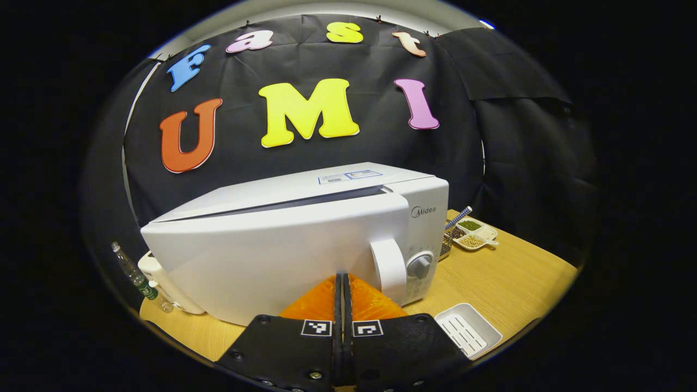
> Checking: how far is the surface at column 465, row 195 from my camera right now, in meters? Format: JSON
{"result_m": 0.699}
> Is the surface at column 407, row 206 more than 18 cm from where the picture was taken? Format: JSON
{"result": false}
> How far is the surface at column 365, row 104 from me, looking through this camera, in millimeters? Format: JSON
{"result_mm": 573}
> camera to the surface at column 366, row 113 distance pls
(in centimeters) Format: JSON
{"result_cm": 58.1}
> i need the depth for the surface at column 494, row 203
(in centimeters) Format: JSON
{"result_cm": 64.6}
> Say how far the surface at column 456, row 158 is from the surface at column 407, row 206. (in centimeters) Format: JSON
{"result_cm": 72.6}
